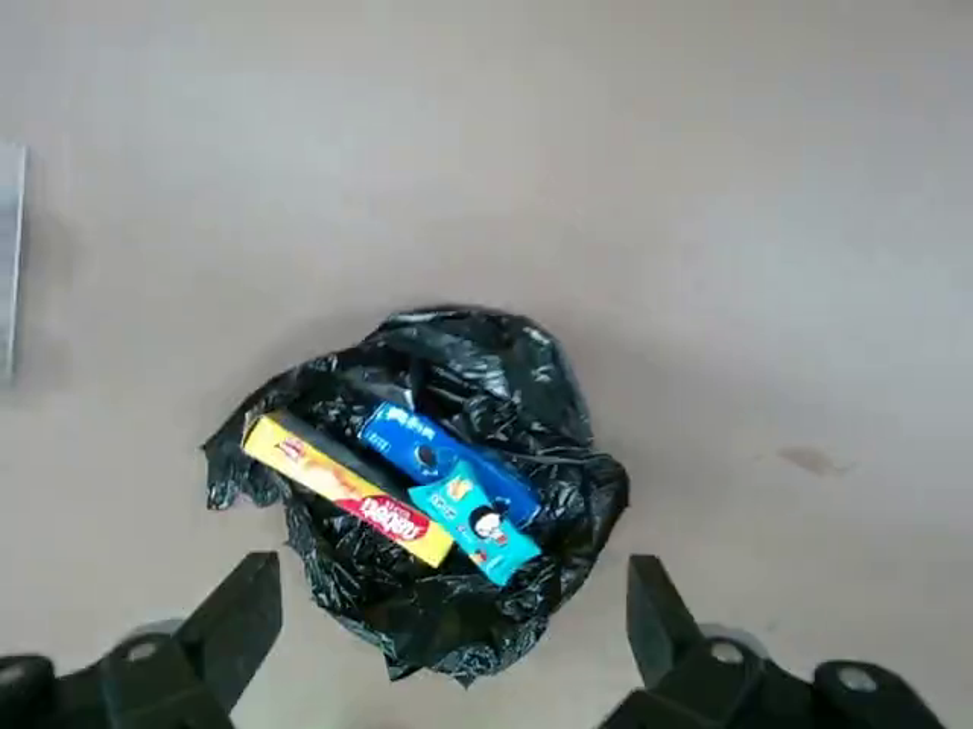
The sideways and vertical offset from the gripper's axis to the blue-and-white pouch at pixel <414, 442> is 6.6 cm left and 6.1 cm down.
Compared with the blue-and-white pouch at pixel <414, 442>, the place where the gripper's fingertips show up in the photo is lower.
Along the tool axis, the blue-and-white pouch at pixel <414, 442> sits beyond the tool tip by 37.5 cm.
